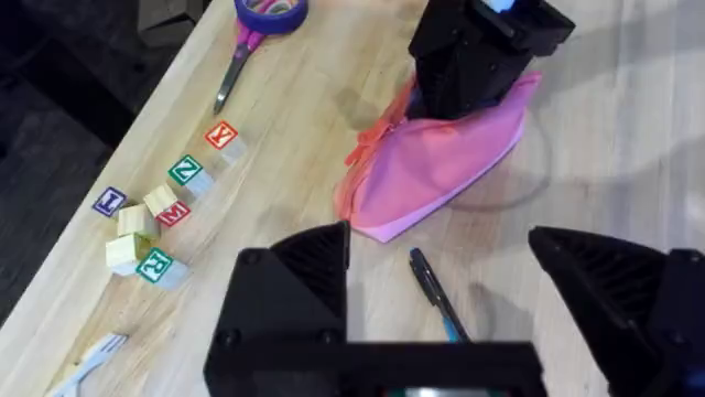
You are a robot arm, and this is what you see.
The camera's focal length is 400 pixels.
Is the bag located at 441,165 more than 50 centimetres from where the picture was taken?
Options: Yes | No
No
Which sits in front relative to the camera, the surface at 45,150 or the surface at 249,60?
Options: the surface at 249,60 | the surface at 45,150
the surface at 249,60
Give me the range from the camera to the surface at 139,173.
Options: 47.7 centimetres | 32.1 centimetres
47.7 centimetres
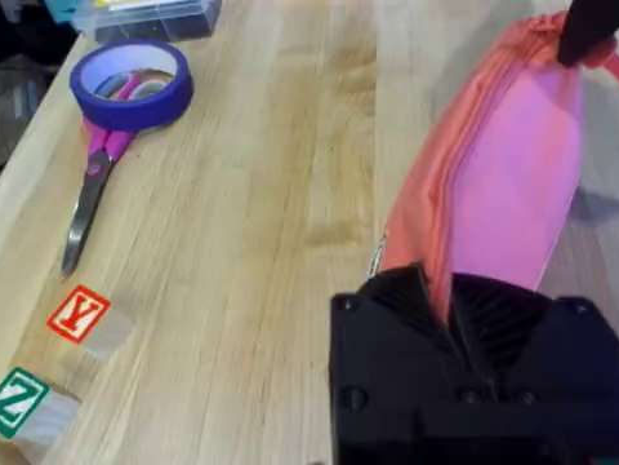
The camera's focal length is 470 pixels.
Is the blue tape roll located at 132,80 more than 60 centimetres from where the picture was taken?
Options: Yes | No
No
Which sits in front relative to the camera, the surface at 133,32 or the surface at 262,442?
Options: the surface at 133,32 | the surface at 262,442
the surface at 262,442
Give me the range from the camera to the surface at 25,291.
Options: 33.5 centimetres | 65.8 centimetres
33.5 centimetres
